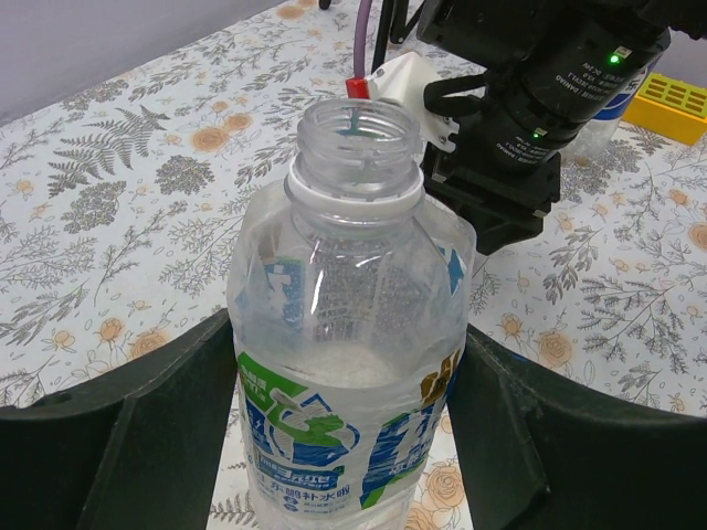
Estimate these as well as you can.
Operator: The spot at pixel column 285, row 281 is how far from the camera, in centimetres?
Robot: About 10.0 cm.
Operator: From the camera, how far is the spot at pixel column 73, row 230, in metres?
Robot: About 0.411 m.
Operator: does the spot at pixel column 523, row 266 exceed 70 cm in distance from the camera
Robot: no
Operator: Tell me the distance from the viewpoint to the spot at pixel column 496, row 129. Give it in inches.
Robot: It's roughly 10.8 in from the lens.
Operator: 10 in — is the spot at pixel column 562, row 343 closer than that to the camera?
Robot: no
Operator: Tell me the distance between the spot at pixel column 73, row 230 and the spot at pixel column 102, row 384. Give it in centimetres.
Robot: The distance is about 39.5 cm.
